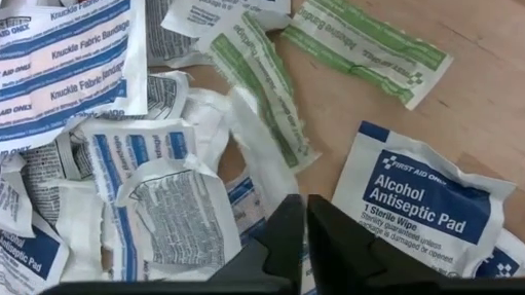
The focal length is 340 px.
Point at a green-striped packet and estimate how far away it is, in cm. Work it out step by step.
Position in the image: (353, 42)
Opposite edges: (299, 11), (433, 84)
Apparent size = √((433 - 299)² + (84 - 11)²) = 153 px
Physical size ≈ 5.2 cm
Distance from the camera = focal length × physical size / apparent size = 340 × 5.2 / 153 = 11.6 cm
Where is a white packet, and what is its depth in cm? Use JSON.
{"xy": [428, 207], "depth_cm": 10.7}
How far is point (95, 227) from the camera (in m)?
0.144
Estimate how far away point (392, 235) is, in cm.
11.1
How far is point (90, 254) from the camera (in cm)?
14.8
